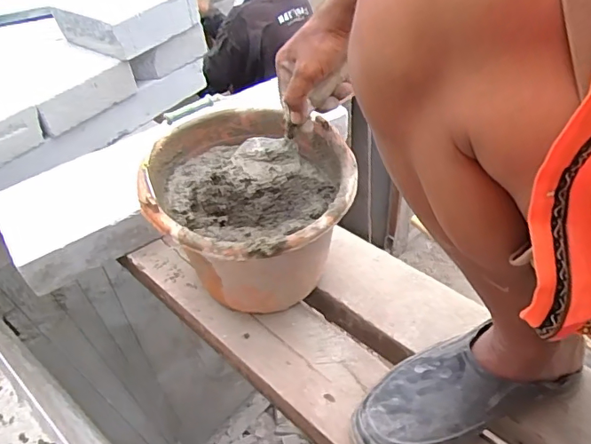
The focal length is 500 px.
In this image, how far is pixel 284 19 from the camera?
5.259ft

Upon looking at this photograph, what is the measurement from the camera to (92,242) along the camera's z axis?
2.454 feet

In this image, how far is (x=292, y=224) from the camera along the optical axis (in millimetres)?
595

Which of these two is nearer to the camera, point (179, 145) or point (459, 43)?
point (459, 43)

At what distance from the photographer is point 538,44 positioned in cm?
24.7

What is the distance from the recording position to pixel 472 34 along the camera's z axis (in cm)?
25.3

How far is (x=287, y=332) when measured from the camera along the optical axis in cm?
66.7

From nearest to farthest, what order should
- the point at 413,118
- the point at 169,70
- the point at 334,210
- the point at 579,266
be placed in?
the point at 579,266 → the point at 413,118 → the point at 334,210 → the point at 169,70

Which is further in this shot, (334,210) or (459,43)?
(334,210)

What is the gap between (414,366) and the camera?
0.581 m

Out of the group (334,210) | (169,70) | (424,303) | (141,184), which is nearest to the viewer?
(334,210)

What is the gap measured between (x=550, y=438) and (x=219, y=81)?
1.386 metres

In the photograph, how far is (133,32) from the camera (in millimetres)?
955

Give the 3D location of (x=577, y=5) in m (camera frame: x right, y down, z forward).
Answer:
(0.137, -0.105, 0.241)

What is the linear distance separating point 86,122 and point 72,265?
34.0 centimetres

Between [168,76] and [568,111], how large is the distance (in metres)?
0.948

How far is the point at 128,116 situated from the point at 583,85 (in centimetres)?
94.0

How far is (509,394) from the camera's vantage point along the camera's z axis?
522mm

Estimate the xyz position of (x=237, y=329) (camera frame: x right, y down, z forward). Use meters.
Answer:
(-0.080, 0.147, 0.681)

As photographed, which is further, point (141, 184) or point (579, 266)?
point (141, 184)

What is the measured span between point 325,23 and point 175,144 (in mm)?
271

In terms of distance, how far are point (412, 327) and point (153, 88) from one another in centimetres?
73.9

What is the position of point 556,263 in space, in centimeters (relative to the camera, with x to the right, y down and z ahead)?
(12.6, 2.0, 23.9)
